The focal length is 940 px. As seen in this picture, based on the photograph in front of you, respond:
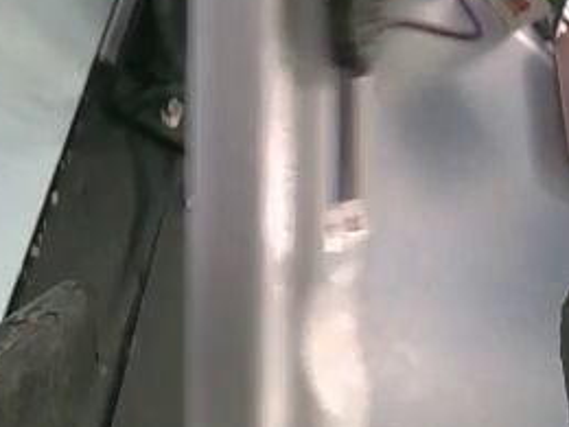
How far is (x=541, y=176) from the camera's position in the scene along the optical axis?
2.678 feet

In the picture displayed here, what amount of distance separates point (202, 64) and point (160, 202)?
1.250 feet

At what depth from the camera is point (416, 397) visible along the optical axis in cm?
59.4

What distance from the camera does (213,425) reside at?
0.479 ft

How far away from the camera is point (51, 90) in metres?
0.50

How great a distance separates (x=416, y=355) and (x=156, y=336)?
0.655 ft

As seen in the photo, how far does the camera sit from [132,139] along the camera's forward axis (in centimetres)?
52.3

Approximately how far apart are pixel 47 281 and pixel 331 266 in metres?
0.32

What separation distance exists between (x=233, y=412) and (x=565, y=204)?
2.391 feet

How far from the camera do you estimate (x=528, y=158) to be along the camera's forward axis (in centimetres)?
81.2

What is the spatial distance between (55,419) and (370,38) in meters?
0.07

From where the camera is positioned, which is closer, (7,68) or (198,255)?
(198,255)

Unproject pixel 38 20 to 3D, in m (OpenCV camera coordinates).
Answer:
(-0.133, -0.105, 0.517)

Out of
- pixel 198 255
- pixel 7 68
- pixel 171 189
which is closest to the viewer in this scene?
pixel 198 255

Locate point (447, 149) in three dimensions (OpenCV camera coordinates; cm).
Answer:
(12.9, -5.0, 73.3)

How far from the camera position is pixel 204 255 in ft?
0.47

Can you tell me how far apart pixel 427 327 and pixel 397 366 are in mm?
47

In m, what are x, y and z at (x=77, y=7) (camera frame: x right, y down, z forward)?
(-0.117, -0.117, 0.540)

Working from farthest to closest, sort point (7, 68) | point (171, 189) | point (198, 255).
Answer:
point (171, 189) > point (7, 68) > point (198, 255)

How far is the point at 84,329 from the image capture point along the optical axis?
0.469 ft

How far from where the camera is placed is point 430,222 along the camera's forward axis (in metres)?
0.68
